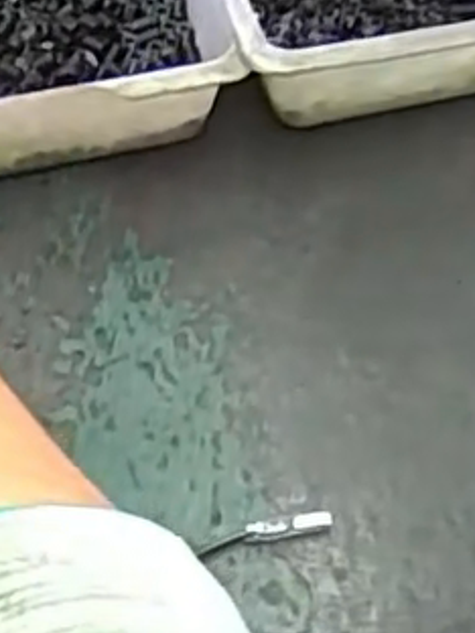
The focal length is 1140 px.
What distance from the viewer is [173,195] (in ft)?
1.20

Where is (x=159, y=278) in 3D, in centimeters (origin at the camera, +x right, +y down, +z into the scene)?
(-2.4, -1.2, 35.7)

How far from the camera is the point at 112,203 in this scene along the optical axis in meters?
0.37

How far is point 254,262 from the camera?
14.26 inches

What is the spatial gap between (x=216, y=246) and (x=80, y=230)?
0.144ft

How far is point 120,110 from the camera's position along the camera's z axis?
0.34 m

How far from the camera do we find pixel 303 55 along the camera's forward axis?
323 mm

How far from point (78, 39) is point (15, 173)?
5.0cm

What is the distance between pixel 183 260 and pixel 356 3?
10.7 centimetres

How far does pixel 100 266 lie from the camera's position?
1.180ft

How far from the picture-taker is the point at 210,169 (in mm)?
372

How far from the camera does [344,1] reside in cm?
37.8

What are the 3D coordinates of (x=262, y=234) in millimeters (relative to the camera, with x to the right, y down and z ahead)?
(8, -27, 367)

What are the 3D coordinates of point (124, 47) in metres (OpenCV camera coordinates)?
(-0.038, -0.090, 0.374)

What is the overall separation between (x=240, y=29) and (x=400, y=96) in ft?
0.22

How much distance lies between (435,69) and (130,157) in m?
0.10

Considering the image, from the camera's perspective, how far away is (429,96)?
37.1cm
